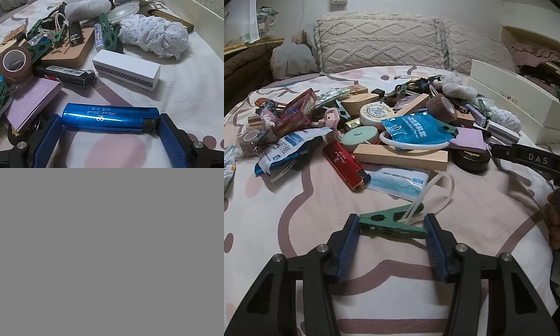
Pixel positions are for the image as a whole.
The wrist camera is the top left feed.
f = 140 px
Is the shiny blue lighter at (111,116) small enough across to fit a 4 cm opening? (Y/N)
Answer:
Y
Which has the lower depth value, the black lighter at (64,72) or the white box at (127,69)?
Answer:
the white box
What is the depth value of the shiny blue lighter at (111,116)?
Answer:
10.6 cm
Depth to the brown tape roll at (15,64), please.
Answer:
13.9 cm
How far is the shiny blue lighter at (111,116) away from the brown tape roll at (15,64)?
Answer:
12.3 cm
